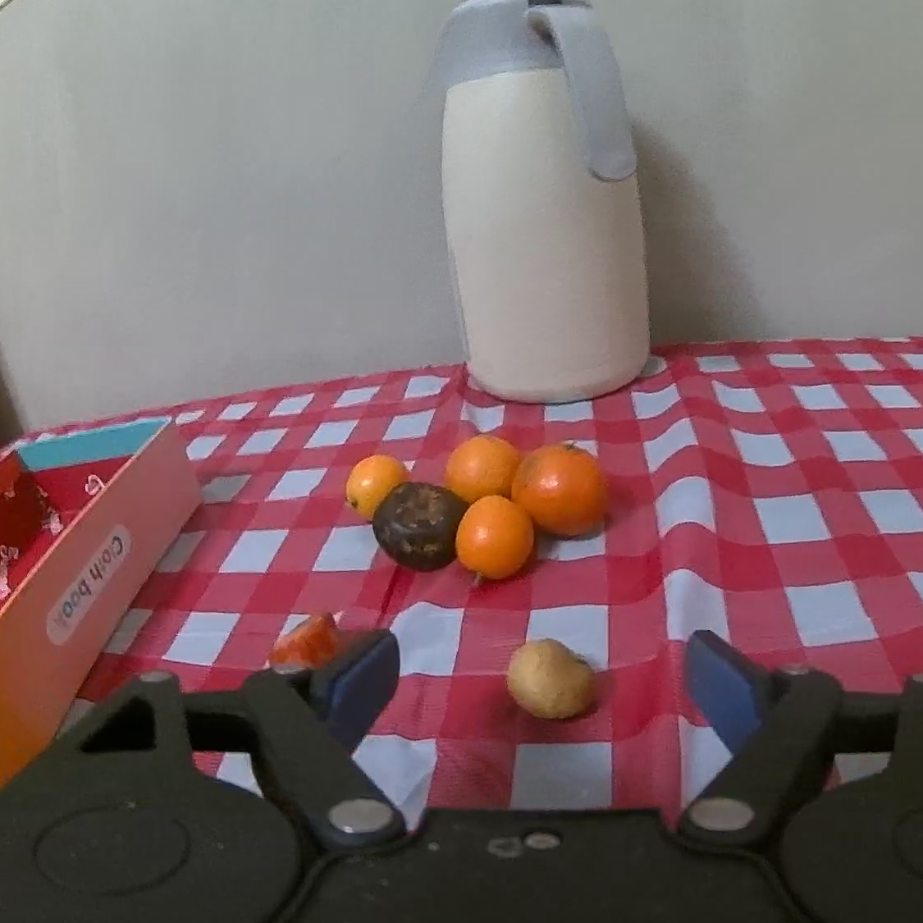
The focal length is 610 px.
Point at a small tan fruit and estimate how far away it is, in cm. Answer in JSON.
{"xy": [551, 678], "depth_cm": 17.7}
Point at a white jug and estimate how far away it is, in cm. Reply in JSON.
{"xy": [551, 235], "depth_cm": 32.8}
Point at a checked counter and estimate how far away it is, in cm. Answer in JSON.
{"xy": [888, 514], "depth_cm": 25.2}
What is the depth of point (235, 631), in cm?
23.8
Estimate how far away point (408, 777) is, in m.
0.174
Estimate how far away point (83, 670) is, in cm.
21.2
